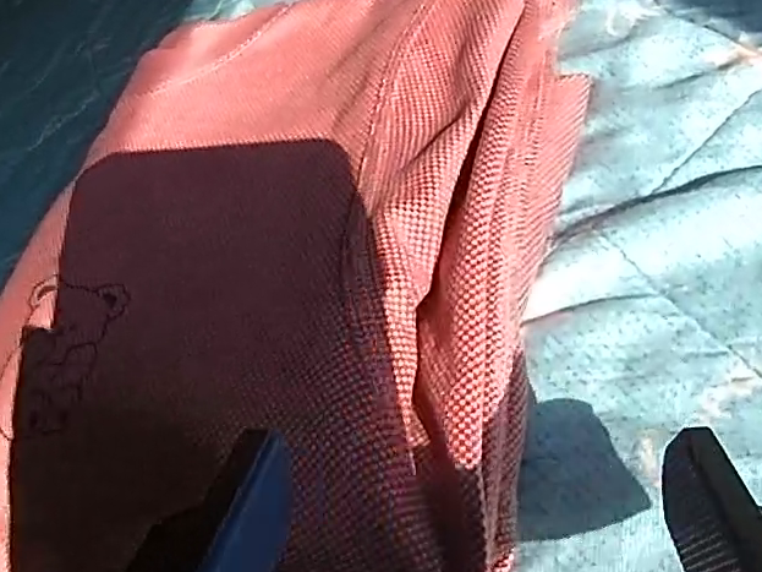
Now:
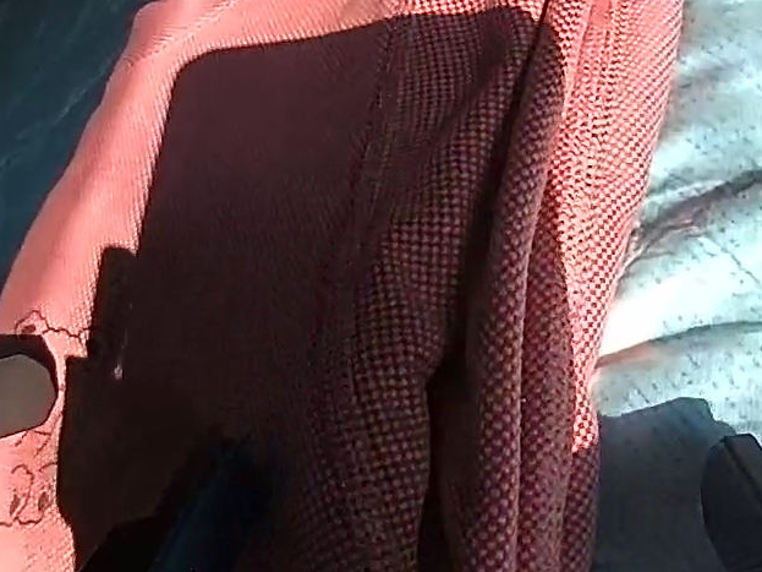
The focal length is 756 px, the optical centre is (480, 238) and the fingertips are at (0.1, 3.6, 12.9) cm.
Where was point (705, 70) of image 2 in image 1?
[603, 130]
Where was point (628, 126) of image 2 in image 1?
[548, 167]
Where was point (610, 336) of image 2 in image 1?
[533, 304]
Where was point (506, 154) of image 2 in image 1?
[466, 186]
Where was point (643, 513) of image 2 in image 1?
[559, 421]
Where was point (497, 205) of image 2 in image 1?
[460, 220]
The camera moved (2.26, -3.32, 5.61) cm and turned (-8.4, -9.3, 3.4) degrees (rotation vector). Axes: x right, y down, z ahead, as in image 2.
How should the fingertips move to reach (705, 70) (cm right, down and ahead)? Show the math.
Match in image 1: (603, 130)
Lens distortion: too large to triangulate
Depth ≈ 16.8 cm
Right of the camera ≈ 5.3 cm
Down from the camera ≈ -3.9 cm
Offset = (right, down, depth) - fingertips = (5.3, -3.9, 16.8) - (0.1, 3.6, 12.9) = (5.2, -7.5, 3.9) cm
Is that point where the fingertips would close? no
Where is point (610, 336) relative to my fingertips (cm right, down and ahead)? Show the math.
Match in image 1: (533, 304)
Lens distortion: small
With the camera's turn undone = (533, 304) rotated by (8.4, 9.3, -3.4) degrees = (659, 186)
Shift in y = 186 - 336 = -150 px
Pixels from centre = 186 - 238 = -52 px
Depth = (focal length · move down - pixels from centre · move ahead) / shift = (756 · (-3.32) - (-52) · 5.61) / (-150) = (-2509.92 - (-291.72)) / (-150) = -2218.2 / (-150) = 14.8 cm
Right of the camera = (x - centre x) · depth / focal length = (610 - 480) · 14.8 / 756 = 2.5 cm
Down from the camera = (y - centre y) · depth / focal length = (336 - 238) · 14.8 / 756 = 1.9 cm
Offset = (right, down, depth) - fingertips = (2.5, 1.9, 14.8) - (0.1, 3.6, 12.9) = (2.4, -1.7, 1.9) cm
Is that point where the fingertips would close? no
